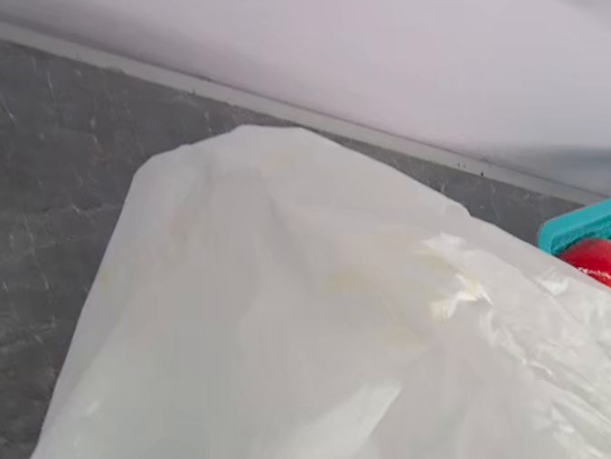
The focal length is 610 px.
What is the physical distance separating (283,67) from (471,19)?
0.506 feet

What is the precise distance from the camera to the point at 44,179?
0.421 m

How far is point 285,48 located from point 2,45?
0.596 ft

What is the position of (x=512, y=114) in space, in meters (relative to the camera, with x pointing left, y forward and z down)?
(-0.206, 0.583, -0.105)

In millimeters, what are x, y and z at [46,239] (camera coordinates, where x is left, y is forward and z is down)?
(145, 404, 8)

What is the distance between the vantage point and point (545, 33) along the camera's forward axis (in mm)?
503

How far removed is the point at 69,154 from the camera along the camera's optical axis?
436mm

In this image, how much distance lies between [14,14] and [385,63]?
0.843 feet

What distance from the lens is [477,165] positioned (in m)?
0.609

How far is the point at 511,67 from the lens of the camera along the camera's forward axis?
532 millimetres

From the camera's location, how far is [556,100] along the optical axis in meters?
0.570

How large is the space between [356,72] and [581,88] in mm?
218

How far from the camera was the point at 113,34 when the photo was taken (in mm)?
492

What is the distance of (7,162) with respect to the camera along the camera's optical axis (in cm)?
41.8

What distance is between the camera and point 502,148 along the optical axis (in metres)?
0.624

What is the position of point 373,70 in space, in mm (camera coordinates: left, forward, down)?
(-62, 528, -123)

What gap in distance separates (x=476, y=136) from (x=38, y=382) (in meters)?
0.428
